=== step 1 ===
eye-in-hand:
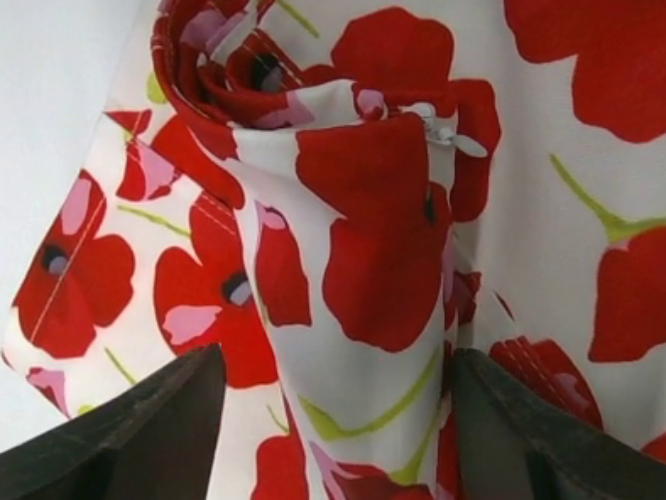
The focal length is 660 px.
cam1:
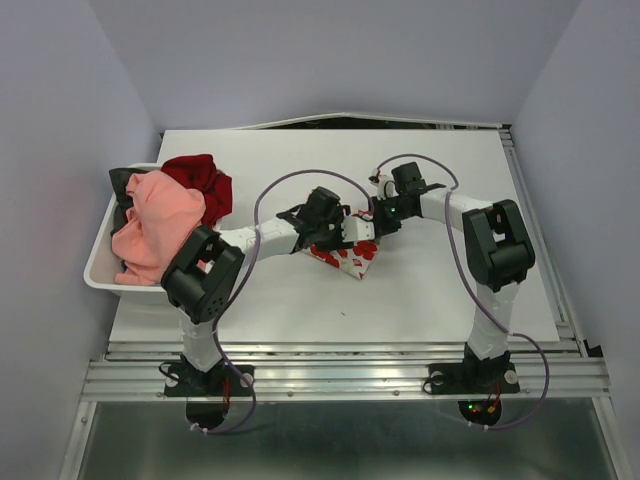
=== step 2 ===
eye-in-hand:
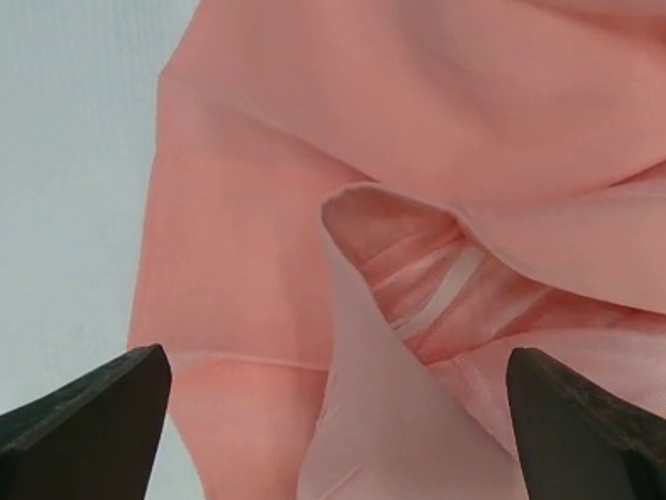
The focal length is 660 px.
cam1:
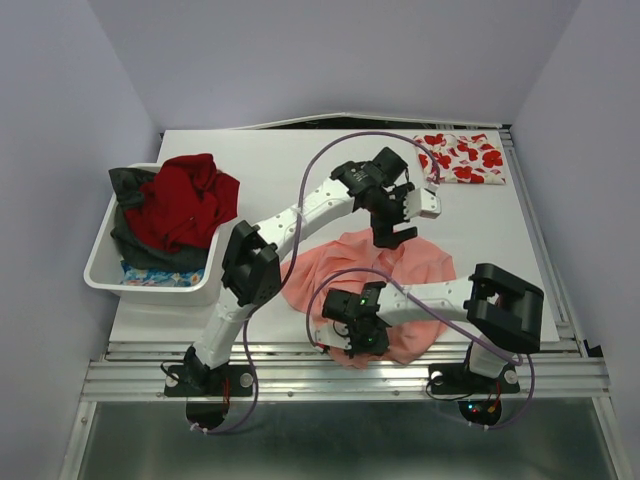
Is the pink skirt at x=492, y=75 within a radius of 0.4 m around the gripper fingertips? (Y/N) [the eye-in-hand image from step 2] Y
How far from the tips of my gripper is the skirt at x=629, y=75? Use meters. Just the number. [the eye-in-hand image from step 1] 0.086
